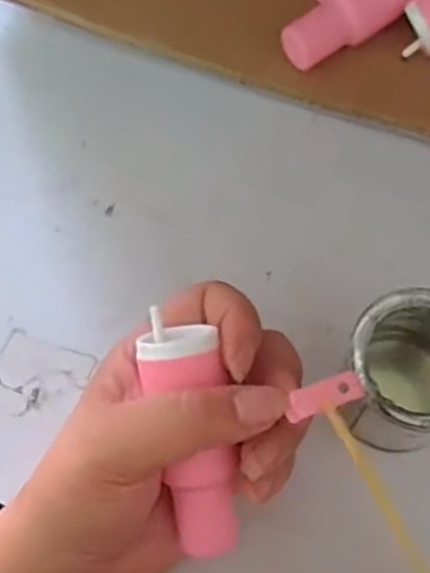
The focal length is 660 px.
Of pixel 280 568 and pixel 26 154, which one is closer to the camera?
pixel 280 568

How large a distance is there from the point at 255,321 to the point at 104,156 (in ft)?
0.494

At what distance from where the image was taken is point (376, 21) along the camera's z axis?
327 millimetres

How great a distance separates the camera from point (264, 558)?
0.271 meters

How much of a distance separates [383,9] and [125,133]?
14.0cm

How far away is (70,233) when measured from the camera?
33.0cm

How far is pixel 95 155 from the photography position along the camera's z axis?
0.343m

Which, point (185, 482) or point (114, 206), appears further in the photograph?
point (114, 206)

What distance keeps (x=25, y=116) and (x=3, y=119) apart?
0.012m

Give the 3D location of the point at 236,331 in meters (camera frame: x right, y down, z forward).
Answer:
(0.008, 0.016, 0.226)

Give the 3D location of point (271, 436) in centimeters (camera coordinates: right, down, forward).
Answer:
(1.9, 5.2, 22.4)

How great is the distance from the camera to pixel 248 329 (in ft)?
0.753

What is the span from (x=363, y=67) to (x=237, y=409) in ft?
0.688

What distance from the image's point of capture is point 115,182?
33.8cm

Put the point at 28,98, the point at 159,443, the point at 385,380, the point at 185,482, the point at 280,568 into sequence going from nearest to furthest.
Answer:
1. the point at 159,443
2. the point at 185,482
3. the point at 280,568
4. the point at 385,380
5. the point at 28,98

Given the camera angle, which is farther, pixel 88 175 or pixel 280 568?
pixel 88 175

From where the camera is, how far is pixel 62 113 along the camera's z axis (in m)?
0.350

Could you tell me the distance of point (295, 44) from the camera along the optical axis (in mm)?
327

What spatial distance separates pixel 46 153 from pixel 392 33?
0.603 feet

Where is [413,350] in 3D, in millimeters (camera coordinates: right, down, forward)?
(87, 28, 284)

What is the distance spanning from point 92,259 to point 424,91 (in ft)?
0.614

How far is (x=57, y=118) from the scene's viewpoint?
350mm

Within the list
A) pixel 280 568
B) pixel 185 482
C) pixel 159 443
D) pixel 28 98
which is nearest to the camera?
pixel 159 443
